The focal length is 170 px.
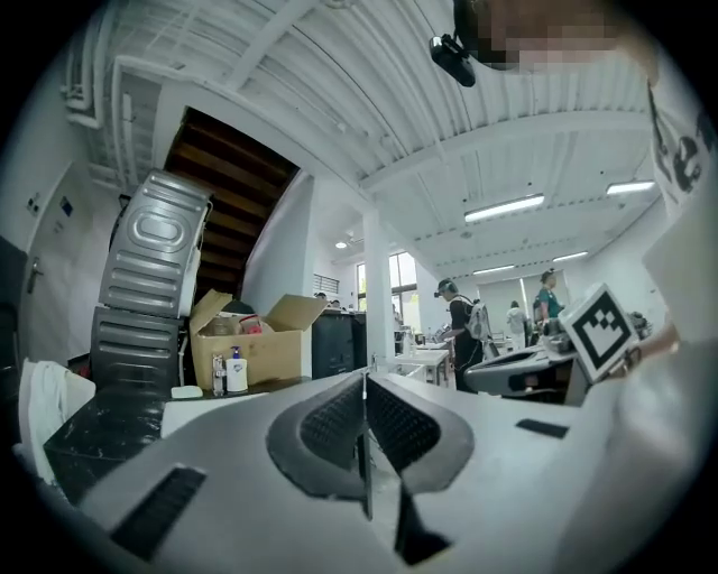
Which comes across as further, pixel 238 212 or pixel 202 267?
pixel 202 267

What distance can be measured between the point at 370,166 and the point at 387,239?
918 millimetres

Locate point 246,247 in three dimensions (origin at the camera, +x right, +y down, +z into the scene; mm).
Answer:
(-1501, -529, 1958)

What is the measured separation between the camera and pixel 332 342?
1.558 metres

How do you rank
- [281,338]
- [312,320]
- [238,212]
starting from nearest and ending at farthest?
[281,338] < [312,320] < [238,212]

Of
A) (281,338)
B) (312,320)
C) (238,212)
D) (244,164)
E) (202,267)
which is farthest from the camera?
(202,267)

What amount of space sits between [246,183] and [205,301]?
1293mm

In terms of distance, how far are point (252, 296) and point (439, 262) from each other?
440.8cm

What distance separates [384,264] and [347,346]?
3.341ft

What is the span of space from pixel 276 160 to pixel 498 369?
2178 millimetres

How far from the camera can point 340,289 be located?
215.31 inches

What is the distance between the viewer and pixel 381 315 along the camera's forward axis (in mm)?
1788

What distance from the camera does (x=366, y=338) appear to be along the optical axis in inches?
80.42

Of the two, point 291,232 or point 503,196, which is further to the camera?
point 503,196

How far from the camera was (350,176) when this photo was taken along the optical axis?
1.690 meters

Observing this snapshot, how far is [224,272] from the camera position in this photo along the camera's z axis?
206.0 centimetres

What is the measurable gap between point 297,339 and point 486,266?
4.735m

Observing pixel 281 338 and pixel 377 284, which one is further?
pixel 377 284

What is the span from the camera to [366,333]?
2062 mm

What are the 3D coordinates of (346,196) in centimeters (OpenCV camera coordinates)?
(-16.9, -108.1, 187.4)

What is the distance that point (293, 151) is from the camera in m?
1.252

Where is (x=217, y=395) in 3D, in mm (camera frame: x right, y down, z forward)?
(-589, 446, 501)

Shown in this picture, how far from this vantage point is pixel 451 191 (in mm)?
1913
